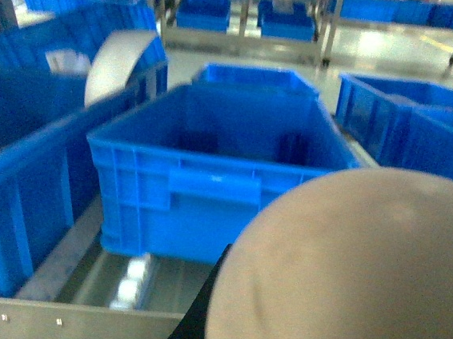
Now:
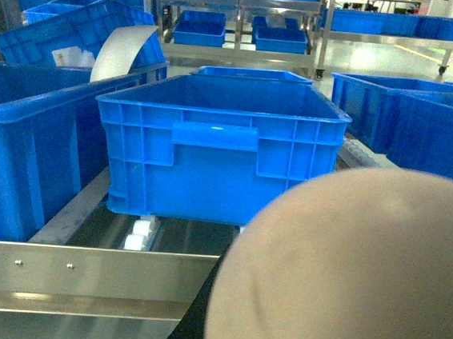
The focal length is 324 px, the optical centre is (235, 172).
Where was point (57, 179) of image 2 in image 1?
[46, 222]
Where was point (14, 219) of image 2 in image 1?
[0, 274]
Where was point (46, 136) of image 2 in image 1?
[33, 183]
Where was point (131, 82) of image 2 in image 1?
[128, 98]
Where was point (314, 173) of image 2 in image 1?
hidden
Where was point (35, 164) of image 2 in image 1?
[21, 217]
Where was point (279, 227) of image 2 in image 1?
on the gripper
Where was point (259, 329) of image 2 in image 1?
on the gripper
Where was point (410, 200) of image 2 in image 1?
on the gripper
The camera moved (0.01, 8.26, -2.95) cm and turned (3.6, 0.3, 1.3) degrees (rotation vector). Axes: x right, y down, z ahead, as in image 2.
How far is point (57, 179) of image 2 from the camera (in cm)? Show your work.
In image 1: (46, 222)
Lens distortion: small
With the camera's turn undone = (46, 222) rotated by (-3.6, -0.3, -1.3) degrees = (43, 248)
Disparity in y = 248 - 179 = 69 px
Pixels from centre = 248 - 172 = 76 px
Depth = (focal length × move down - pixels from centre × move ahead) / disparity = (324 × 8.26 - 76 × (-2.95)) / 69 = (2676.24 - (-224.2)) / 69 = 2900.44 / 69 = 42.0 cm
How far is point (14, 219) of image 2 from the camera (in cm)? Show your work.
In image 1: (0, 274)
Lens distortion: small
With the camera's turn undone = (0, 274) rotated by (-3.6, -0.3, -1.3) degrees = (-5, 303)
Disparity in y = 303 - 219 = 84 px
Pixels from centre = 303 - 172 = 131 px
Depth = (focal length × move down - pixels from centre × move ahead) / disparity = (324 × 8.26 - 131 × (-2.95)) / 84 = (2676.24 - (-386.45)) / 84 = 3062.69 / 84 = 36.5 cm
